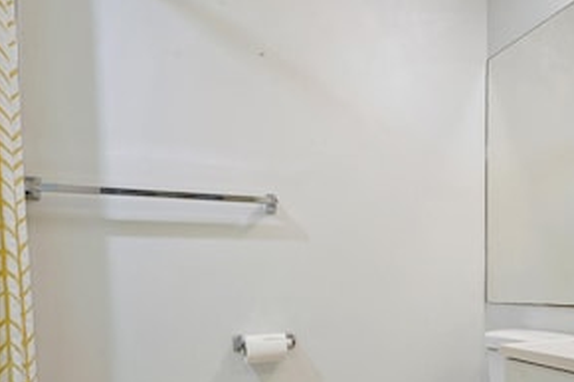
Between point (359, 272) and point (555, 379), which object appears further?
point (359, 272)

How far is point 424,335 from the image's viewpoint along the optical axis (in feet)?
5.48

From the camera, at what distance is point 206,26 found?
168 centimetres

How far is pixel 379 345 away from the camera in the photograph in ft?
5.34

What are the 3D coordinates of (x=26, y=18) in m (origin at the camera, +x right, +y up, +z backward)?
(-0.63, 0.42, -1.58)

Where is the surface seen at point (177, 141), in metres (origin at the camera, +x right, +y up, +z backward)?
(-0.29, 0.13, -1.61)

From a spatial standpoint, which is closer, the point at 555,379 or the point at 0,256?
the point at 555,379

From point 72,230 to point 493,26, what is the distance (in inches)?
62.3

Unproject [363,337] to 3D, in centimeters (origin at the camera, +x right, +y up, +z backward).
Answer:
(26, -49, -162)

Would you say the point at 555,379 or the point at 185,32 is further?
the point at 185,32

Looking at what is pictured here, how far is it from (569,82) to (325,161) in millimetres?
842

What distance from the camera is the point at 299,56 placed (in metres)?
1.73

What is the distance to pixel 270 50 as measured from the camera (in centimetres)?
171

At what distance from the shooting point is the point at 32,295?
1470mm

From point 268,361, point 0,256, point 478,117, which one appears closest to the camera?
point 0,256

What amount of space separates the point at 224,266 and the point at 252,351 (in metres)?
0.27

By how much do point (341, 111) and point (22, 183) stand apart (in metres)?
0.90

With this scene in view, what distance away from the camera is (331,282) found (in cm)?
163

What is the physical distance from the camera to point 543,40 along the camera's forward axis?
1.65 m

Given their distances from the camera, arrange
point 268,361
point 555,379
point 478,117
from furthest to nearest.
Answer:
1. point 478,117
2. point 268,361
3. point 555,379

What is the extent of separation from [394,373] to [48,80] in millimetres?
1310

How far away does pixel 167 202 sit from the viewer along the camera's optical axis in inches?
61.8

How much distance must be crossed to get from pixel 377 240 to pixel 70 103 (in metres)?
0.94
